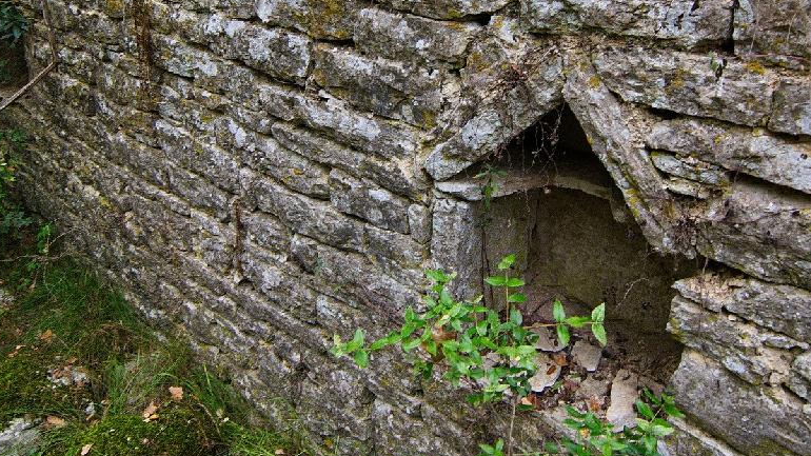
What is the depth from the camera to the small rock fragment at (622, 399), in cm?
218.0
